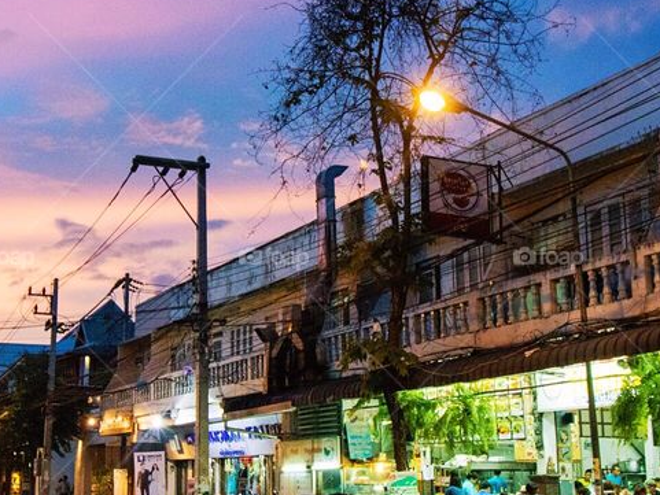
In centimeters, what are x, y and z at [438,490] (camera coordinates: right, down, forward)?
(257, 580, 2244)

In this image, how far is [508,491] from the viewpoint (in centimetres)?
2098

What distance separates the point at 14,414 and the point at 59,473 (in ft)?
32.7

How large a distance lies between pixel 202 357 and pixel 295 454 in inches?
164

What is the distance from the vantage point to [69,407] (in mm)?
46609

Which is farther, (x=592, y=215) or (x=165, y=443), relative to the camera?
(x=165, y=443)

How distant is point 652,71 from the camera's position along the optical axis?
17.6 m

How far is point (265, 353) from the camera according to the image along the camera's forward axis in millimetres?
27956

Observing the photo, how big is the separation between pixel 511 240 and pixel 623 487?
556 cm

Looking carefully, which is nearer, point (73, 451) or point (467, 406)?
point (467, 406)

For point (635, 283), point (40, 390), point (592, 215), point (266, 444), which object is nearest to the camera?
point (635, 283)

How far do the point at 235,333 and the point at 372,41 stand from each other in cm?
1548

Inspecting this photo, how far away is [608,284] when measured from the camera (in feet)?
54.0

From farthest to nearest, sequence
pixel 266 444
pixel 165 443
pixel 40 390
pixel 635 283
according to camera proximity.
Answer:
1. pixel 40 390
2. pixel 165 443
3. pixel 266 444
4. pixel 635 283

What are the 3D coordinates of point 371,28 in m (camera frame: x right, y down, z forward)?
(0.81, -4.45, 19.40)

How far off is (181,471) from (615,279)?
2382cm

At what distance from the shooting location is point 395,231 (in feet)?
63.7

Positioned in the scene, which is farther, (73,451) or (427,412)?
(73,451)

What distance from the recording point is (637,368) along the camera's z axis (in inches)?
636

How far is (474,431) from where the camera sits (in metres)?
19.6

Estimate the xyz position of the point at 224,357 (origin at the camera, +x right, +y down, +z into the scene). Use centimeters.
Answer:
(-365, 379, 3202)

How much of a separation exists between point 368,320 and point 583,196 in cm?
694

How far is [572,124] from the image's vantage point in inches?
760
